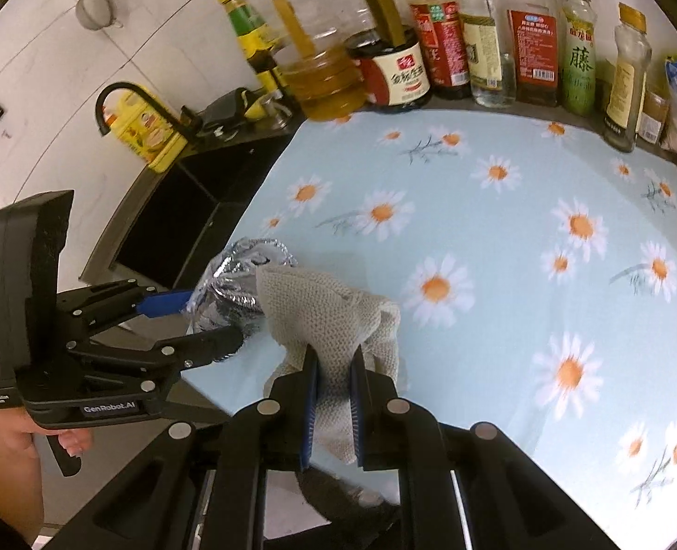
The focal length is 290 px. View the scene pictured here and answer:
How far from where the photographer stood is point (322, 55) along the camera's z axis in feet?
1.02

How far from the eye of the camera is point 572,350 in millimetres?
158

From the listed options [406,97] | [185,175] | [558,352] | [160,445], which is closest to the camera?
[160,445]

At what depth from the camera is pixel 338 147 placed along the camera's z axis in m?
0.36

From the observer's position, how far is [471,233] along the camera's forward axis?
0.23 m

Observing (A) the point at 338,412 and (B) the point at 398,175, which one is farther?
(B) the point at 398,175

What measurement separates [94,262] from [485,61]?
33.66 inches

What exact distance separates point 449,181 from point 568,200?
13.1 centimetres

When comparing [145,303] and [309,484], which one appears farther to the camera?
[309,484]

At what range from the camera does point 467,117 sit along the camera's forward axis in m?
0.30

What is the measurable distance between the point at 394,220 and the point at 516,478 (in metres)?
0.25

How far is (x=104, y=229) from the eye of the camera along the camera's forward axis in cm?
54.0

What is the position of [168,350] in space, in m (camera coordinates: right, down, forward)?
(-0.088, 0.039, 0.126)

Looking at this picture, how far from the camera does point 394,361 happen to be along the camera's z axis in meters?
0.14

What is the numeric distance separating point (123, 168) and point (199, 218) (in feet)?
0.88

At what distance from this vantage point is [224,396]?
252mm

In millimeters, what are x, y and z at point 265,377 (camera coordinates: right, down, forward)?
(-67, 94, 245)

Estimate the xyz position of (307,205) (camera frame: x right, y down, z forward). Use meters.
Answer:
(-0.036, -0.082, 0.326)

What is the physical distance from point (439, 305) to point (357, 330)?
4.93 inches

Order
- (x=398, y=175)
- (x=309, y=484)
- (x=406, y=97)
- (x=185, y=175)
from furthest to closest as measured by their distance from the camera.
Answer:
1. (x=185, y=175)
2. (x=309, y=484)
3. (x=406, y=97)
4. (x=398, y=175)

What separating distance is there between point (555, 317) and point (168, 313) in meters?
0.30

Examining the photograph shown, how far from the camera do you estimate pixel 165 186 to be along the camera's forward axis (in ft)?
1.96

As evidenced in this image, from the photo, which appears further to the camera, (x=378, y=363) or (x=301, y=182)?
(x=301, y=182)
